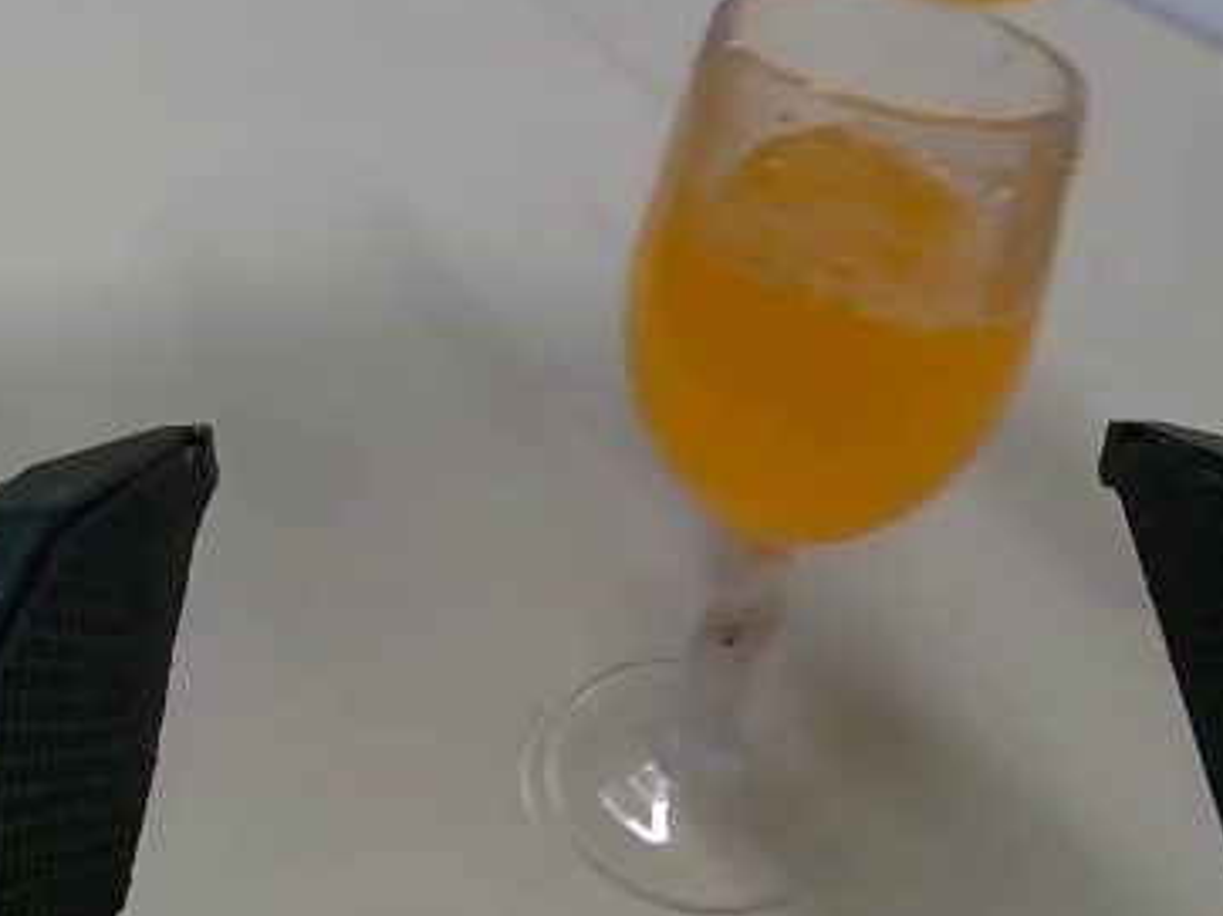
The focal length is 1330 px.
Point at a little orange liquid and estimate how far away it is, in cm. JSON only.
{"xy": [819, 373], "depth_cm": 20.3}
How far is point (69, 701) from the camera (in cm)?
7.4
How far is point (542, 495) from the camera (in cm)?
36.0
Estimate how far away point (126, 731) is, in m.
0.084
